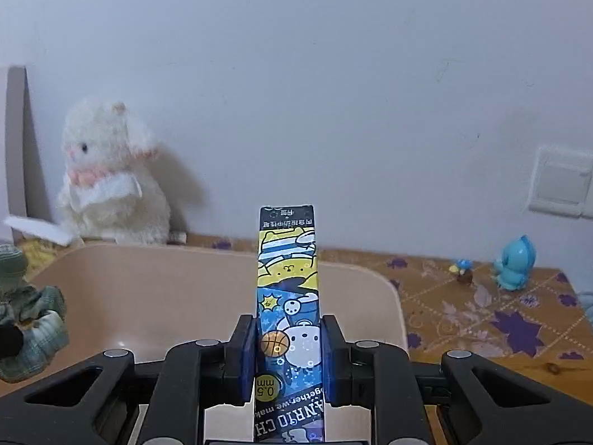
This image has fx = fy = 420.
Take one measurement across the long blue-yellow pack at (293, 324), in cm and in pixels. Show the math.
Actual size ~ 2.0 cm
Edges: (258, 324), (319, 324)
Apparent size = 319 - 258 = 61 px
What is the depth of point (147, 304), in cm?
38.7
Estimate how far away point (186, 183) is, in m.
0.610
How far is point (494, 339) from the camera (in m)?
0.413
